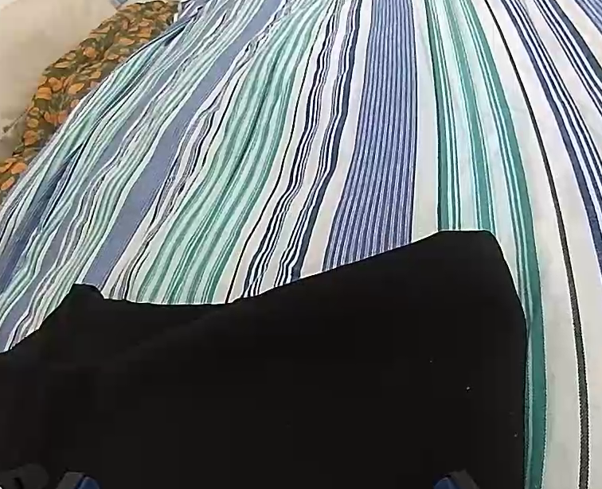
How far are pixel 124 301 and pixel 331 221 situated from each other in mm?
174

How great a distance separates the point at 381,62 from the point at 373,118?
0.298 ft

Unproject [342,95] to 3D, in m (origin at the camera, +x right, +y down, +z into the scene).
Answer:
(0.037, -0.133, 0.418)

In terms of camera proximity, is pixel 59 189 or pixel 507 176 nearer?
pixel 507 176

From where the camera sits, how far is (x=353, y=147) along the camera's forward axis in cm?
35.3

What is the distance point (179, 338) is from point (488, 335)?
0.506ft

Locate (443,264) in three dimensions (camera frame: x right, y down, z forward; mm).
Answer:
(53, 6, 177)

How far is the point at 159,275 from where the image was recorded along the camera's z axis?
15.37 inches

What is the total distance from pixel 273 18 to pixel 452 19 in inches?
20.40

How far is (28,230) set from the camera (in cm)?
76.2

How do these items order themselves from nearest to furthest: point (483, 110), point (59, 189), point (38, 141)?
point (483, 110), point (59, 189), point (38, 141)

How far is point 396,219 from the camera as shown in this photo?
26.3 centimetres

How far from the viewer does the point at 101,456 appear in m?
0.23

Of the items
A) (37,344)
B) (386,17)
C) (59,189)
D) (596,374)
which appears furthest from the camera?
(59,189)

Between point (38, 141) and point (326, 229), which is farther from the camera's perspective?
point (38, 141)

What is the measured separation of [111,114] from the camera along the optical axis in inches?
36.43

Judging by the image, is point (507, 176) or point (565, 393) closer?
point (565, 393)

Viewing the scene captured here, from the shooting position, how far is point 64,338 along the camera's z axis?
36.9cm

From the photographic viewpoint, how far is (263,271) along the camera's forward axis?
30.1 cm

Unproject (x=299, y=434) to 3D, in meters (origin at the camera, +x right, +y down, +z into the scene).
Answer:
(0.000, 0.069, 0.169)

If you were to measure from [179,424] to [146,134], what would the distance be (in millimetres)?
570

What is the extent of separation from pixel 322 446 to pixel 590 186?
0.17 m

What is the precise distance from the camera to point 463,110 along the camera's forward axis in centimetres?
30.0
